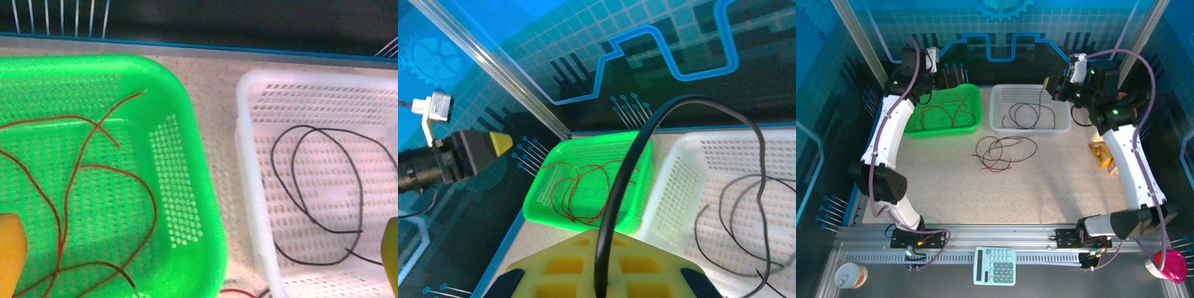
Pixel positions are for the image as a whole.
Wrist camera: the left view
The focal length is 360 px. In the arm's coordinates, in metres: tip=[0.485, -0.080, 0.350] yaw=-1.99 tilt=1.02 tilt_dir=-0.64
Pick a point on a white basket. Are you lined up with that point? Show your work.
White basket: at (257, 187)
Spot straight below the gripper: (92, 284)
Error right in the image ≈ 0.139 m
Error up in the image ≈ 0.087 m
Image right, in the arm's axes = (cos(yaw), sin(yaw)) = (cos(-1.99), sin(-1.99)) = (-0.407, -0.913)
Image up, in the arm's axes = (-sin(yaw), cos(yaw)) = (0.913, -0.407)
Move = error right × image right + error up × image up = 0.139 × (-0.407, -0.913) + 0.087 × (0.913, -0.407) = (0.023, -0.162) m
Target = tip + move = (0.485, -0.080) + (0.023, -0.162) = (0.508, -0.242) m
Length of the move = √(0.023² + (-0.162)²) = 0.164 m
Lined up (within 0.02 m)? 0.164 ≥ 0.02, so no
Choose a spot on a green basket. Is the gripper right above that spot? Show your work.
Green basket: at (198, 197)
Spot straight below the gripper: (92, 284)
Error right in the image ≈ 0.083 m
Error up in the image ≈ 0.075 m
Image right, in the arm's axes = (cos(yaw), sin(yaw)) = (cos(-1.99), sin(-1.99)) = (-0.407, -0.913)
Image up, in the arm's axes = (-sin(yaw), cos(yaw)) = (0.913, -0.407)
Move = error right × image right + error up × image up = 0.083 × (-0.407, -0.913) + 0.075 × (0.913, -0.407) = (0.035, -0.106) m
Target = tip + move = (0.485, -0.080) + (0.035, -0.106) = (0.520, -0.186) m
Length of the move = √(0.035² + (-0.106)²) = 0.112 m
Lined up (within 0.02 m)? 0.112 ≥ 0.02, so no
